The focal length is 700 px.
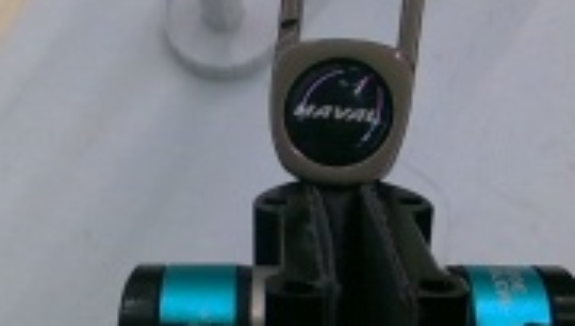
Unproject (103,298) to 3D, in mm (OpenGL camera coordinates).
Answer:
(-87, -64, -321)

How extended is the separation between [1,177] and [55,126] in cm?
3.6

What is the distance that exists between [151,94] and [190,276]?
0.850 ft

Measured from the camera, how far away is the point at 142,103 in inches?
13.36

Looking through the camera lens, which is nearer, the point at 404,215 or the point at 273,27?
the point at 404,215

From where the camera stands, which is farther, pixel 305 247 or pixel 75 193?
pixel 75 193

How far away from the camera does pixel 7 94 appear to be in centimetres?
33.9

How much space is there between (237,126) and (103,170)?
0.068 meters

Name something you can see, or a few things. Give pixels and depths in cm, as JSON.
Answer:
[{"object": "keychain", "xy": [340, 113], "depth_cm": 12.3}]

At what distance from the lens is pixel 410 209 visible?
0.382 ft

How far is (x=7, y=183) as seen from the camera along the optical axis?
0.331 metres

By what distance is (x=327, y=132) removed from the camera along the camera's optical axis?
0.407 feet

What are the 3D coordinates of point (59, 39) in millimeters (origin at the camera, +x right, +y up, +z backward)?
(-113, 61, -345)

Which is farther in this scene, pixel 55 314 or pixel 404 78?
pixel 55 314

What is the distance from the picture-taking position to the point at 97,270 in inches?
12.73

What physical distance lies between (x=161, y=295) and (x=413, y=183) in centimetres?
25.7

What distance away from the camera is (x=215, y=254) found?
32.6 centimetres

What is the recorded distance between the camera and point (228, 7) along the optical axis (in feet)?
1.022
